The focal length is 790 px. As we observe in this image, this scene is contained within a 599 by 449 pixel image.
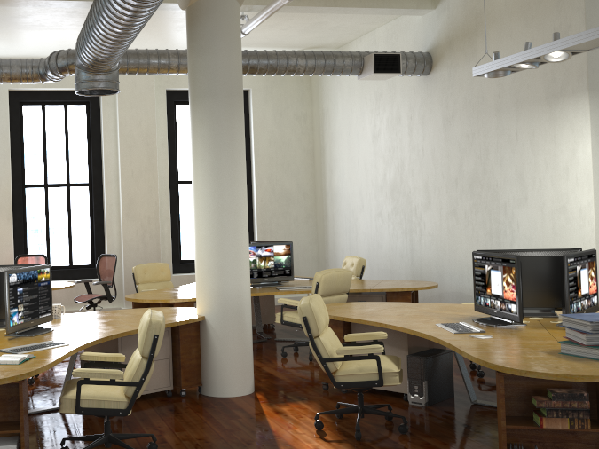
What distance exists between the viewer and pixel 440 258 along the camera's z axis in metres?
10.9

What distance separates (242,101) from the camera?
741cm

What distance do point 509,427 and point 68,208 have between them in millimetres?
10069

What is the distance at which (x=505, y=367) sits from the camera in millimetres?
4794

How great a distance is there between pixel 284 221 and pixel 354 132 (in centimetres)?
231

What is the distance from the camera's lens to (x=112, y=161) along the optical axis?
13349mm

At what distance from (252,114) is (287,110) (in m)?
0.69

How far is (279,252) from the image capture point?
33.8ft

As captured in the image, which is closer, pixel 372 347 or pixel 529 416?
pixel 529 416

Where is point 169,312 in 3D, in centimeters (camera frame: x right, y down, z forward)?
(-126, 86, 757)

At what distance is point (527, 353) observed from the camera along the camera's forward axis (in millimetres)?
5212

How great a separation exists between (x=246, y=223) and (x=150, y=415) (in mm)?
1978

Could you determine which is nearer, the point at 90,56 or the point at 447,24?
the point at 90,56

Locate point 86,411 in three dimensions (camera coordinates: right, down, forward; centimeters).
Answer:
(-139, 123, 504)

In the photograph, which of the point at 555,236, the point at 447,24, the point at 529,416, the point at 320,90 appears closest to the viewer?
the point at 529,416

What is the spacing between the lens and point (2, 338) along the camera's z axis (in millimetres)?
6056

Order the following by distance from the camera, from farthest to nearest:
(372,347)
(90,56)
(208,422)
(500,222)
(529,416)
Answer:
(500,222)
(90,56)
(208,422)
(372,347)
(529,416)

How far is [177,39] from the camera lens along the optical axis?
12063mm

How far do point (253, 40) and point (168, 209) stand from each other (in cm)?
333

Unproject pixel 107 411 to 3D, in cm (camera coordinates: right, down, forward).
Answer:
(-125, 123, 507)

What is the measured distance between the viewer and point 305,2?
33.1ft

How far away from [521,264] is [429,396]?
145 cm

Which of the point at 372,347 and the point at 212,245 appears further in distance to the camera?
the point at 212,245
